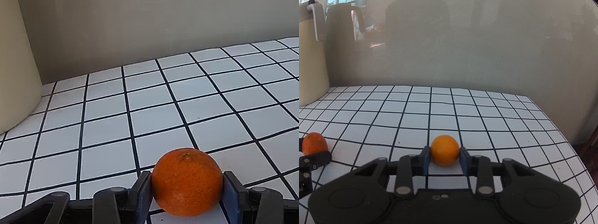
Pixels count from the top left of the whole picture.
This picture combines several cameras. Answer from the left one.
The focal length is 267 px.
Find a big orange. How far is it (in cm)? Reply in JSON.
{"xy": [187, 181], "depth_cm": 13.2}
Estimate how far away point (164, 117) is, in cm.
24.6
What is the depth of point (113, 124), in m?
0.242
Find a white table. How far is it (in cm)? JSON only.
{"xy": [223, 96], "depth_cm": 26.8}
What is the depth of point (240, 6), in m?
0.371
